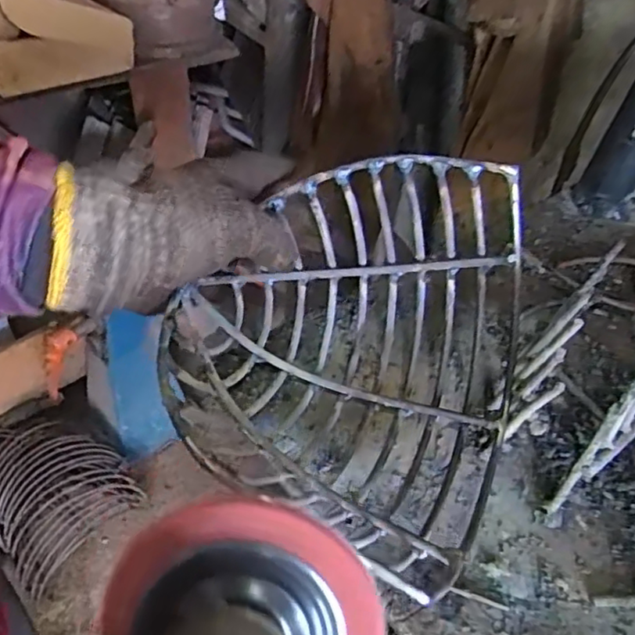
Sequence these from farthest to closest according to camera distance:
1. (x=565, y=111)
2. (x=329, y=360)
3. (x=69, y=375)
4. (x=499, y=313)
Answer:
(x=69, y=375), (x=565, y=111), (x=499, y=313), (x=329, y=360)

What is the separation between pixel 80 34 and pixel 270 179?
614 mm

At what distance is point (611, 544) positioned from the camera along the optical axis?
347 mm

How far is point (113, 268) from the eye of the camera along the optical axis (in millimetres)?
303

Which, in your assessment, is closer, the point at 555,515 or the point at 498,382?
the point at 555,515

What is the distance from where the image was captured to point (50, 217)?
29.2 cm

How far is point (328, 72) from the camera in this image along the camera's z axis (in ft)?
3.078

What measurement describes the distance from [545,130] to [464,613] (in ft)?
3.655

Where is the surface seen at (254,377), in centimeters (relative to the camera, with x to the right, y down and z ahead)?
(-4.1, 3.9, 38.9)

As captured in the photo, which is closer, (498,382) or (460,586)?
(460,586)

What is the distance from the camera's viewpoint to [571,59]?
1.096m

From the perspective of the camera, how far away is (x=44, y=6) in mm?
824

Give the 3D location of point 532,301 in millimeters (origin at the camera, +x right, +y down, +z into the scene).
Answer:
(173, -13, 485)

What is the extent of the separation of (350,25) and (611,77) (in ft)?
1.240

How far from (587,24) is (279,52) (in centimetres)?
53.6

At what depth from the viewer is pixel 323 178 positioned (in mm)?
385

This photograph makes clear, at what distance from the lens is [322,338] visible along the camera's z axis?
413 mm

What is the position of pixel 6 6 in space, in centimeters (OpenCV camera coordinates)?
(-40.2, -40.2, 78.4)

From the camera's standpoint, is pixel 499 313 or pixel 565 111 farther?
pixel 565 111

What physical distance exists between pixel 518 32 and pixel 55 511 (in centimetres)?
113.9

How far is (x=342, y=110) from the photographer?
98.8 centimetres

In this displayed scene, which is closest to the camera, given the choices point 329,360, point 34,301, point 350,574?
point 350,574

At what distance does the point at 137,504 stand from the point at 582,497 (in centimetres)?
101.5
